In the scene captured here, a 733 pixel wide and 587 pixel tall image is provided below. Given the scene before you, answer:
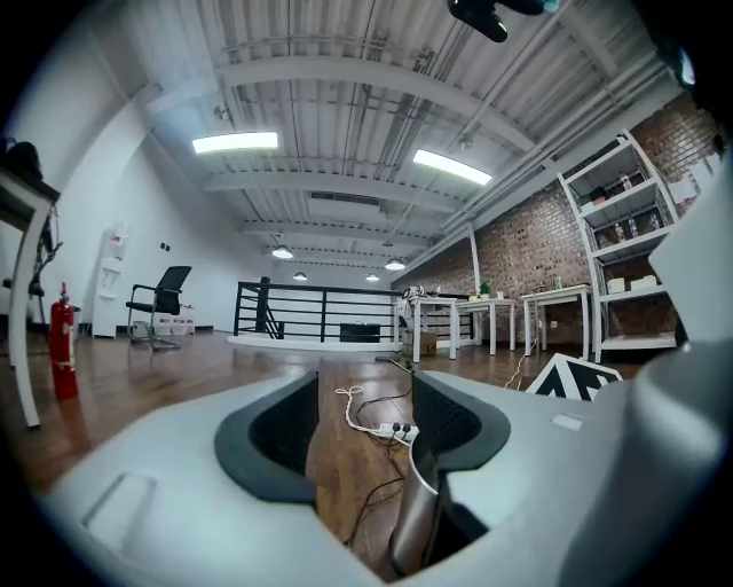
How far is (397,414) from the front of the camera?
0.74 m

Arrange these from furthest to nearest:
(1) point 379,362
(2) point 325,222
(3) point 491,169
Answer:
(2) point 325,222, (3) point 491,169, (1) point 379,362

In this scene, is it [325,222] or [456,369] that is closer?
[456,369]

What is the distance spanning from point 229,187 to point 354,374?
352.4 centimetres

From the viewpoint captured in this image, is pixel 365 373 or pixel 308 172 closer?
pixel 365 373

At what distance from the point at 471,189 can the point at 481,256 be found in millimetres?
1330

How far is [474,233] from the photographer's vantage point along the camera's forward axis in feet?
10.53

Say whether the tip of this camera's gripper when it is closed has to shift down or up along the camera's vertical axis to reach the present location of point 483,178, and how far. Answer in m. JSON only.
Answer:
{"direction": "up", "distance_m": 1.570}

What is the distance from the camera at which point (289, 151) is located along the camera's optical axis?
2.14m

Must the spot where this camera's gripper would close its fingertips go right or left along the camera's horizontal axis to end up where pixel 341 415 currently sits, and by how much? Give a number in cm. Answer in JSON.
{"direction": "left", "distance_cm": 11.9}

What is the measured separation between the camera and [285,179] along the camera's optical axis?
2.49 meters

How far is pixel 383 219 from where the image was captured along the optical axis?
364.4 cm

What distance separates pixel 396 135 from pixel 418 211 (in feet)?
6.48

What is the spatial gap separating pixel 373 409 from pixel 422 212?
4011 millimetres

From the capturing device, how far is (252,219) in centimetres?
390.1

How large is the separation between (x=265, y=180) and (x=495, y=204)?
418.7 centimetres

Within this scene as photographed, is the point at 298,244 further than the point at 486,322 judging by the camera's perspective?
Yes

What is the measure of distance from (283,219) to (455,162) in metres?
3.98

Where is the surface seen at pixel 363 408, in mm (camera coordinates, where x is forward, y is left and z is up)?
(796, 7, -628)

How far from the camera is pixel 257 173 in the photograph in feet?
7.83

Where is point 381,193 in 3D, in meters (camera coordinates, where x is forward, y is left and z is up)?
(2.805, -0.299, 1.685)

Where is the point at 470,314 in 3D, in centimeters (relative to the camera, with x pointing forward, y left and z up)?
(307.4, -207.1, -51.3)

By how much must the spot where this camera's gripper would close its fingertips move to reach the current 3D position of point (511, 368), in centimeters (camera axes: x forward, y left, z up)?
(111.6, -134.4, -68.6)

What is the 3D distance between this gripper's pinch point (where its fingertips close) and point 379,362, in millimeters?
1861

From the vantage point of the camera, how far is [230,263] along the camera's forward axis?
3.57m

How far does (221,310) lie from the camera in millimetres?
3299

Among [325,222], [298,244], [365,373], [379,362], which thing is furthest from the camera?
[298,244]
